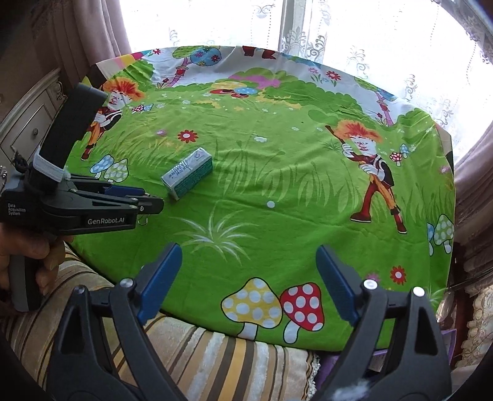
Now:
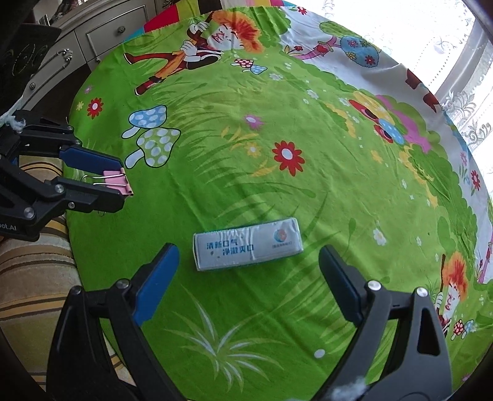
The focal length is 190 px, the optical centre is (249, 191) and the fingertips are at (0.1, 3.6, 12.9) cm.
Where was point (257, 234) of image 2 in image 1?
[186, 160]
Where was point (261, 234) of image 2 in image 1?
[188, 159]
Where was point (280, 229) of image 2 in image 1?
[195, 153]
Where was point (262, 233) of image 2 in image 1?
[188, 158]
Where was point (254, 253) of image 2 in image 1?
[190, 167]
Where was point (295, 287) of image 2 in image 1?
[226, 180]
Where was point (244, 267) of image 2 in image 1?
[193, 184]
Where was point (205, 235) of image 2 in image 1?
[165, 174]
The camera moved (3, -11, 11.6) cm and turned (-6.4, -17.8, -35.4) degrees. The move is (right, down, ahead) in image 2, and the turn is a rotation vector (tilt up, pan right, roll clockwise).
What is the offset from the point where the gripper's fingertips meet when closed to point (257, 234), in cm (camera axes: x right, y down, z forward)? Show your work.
In image 1: (186, 160)
Lens distortion: small
With the camera's turn undone = (186, 160) rotated by (6.4, 17.8, 35.4) degrees = (278, 127)
Disparity in y = 127 - 234 = -107 px
Pixels from centre = 127 - 191 = -64 px
Depth = (focal length * move down - pixels from centre * move ahead) / disparity = (190 * (-11) - (-64) * 11.6) / (-107) = (-2090 - (-742.4)) / (-107) = -1347.6 / (-107) = 12.6 cm
Right of the camera = (x - centre x) * depth / focal length = (257 - 249) * 12.6 / 190 = 0.5 cm
Down from the camera = (y - centre y) * depth / focal length = (234 - 191) * 12.6 / 190 = 2.9 cm
From the fingertips = (right, down, depth) - fingertips = (0.5, 2.9, 12.6) - (0.1, 3.6, 12.9) = (0.4, -0.7, -0.3) cm
Would the fingertips close on that exact spot? yes
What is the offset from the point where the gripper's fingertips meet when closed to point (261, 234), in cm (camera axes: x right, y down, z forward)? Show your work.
In image 1: (188, 159)
Lens distortion: small
With the camera's turn undone = (188, 159) rotated by (6.4, 17.8, 35.4) degrees = (280, 127)
Disparity in y = 127 - 234 = -107 px
Pixels from centre = 127 - 191 = -64 px
Depth = (focal length * move down - pixels from centre * move ahead) / disparity = (190 * (-11) - (-64) * 11.6) / (-107) = (-2090 - (-742.4)) / (-107) = -1347.6 / (-107) = 12.6 cm
Right of the camera = (x - centre x) * depth / focal length = (261 - 249) * 12.6 / 190 = 0.8 cm
Down from the camera = (y - centre y) * depth / focal length = (234 - 191) * 12.6 / 190 = 2.9 cm
From the fingertips = (right, down, depth) - fingertips = (0.8, 2.9, 12.6) - (0.1, 3.6, 12.9) = (0.7, -0.7, -0.3) cm
Would the fingertips close on that exact spot? yes
